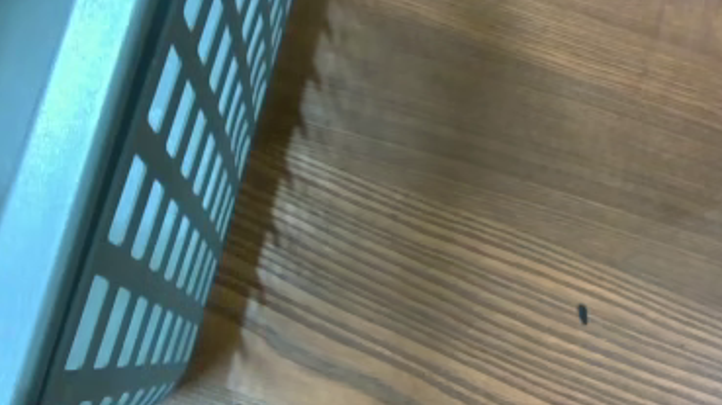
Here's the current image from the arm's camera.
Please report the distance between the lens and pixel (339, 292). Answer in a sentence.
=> The camera sees pixel (339, 292) at a depth of 39.4 cm.
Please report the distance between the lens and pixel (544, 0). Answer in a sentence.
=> The camera sees pixel (544, 0) at a depth of 45.4 cm.
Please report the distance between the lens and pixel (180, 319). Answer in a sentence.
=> The camera sees pixel (180, 319) at a depth of 29.7 cm.
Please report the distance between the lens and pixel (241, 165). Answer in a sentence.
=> The camera sees pixel (241, 165) at a depth of 35.7 cm.
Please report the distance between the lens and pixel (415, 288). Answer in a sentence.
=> The camera sees pixel (415, 288) at a depth of 39.4 cm.
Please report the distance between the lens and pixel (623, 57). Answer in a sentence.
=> The camera sees pixel (623, 57) at a depth of 44.0 cm.
